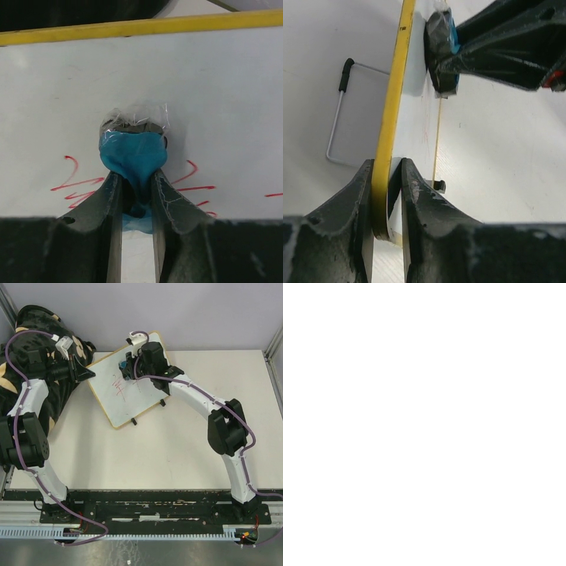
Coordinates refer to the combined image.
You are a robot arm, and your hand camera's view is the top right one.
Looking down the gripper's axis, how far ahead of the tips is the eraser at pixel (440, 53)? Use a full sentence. To be level with the eraser at pixel (440, 53), the gripper must still advance 89mm.
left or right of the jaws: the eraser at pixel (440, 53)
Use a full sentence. Relative to my fingers, the eraser at pixel (440, 53) is on my right.
